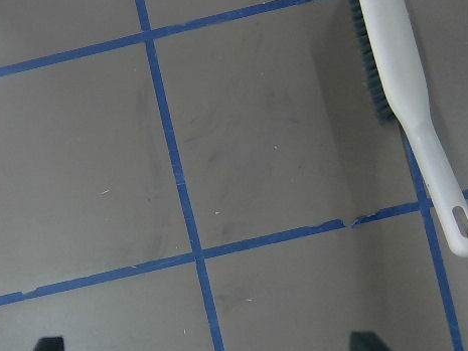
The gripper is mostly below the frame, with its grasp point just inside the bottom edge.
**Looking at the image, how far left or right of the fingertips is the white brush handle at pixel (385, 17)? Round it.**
0.19 meters right, more or less.

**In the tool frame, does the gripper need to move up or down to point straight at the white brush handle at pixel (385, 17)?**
Shift up.

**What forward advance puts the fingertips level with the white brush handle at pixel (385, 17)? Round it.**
Approximately 0.30 meters.

